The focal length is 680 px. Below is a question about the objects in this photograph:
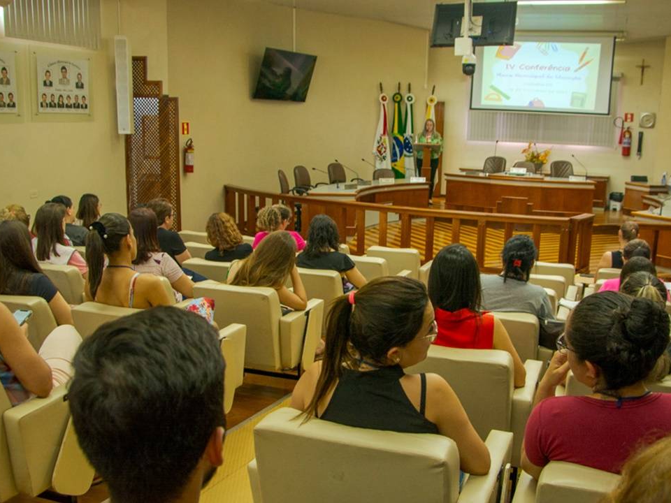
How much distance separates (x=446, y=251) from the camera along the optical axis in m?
2.86

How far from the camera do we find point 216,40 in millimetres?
9164

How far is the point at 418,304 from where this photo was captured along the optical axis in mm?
1863

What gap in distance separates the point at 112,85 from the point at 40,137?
110cm

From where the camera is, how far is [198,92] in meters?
8.97

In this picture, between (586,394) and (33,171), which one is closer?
(586,394)

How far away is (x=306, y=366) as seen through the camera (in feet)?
12.9

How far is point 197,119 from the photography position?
29.5 ft

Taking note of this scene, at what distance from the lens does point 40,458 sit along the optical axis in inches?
94.8

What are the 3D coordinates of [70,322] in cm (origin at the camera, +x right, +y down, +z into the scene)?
(-124, 33, 324)

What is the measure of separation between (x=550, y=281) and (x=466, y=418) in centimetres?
303

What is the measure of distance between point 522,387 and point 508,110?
10835 mm

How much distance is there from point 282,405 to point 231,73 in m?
6.76

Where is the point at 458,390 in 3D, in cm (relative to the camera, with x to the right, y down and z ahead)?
(45, 51, 249)

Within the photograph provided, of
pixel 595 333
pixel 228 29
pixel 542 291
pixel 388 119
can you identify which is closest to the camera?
pixel 595 333

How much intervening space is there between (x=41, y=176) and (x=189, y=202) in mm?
2276

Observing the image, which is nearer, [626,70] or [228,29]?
[228,29]

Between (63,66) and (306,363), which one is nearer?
(306,363)

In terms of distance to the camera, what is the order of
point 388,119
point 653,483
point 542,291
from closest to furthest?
point 653,483 → point 542,291 → point 388,119

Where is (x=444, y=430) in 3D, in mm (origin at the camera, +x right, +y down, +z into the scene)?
(287, 473, 1774)

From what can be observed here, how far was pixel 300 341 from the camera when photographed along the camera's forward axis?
153 inches

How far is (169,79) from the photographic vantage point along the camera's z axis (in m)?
8.48

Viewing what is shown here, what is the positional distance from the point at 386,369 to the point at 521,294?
183cm
